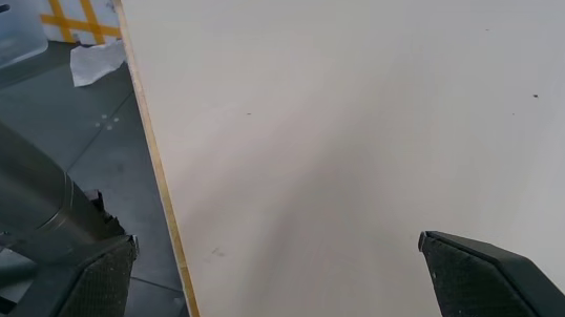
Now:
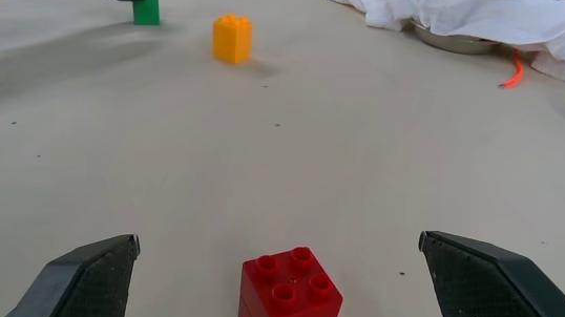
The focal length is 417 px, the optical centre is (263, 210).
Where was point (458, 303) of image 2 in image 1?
on the gripper
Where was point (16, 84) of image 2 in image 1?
out of view
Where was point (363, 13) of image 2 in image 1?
out of view
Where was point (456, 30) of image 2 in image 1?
out of view
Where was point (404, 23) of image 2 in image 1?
out of view
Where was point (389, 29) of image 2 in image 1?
out of view
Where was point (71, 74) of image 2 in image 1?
out of view
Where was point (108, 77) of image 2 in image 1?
out of view
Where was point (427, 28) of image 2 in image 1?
out of view
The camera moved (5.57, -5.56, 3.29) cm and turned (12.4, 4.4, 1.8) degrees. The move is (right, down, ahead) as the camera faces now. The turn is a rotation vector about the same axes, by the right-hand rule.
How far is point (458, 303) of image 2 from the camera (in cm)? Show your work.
Match in image 1: it moves with the camera, so can't triangulate
Estimated depth ≈ 8.7 cm
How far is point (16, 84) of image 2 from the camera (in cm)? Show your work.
Match in image 1: out of view, so can't triangulate
Estimated depth ≈ 34.8 cm
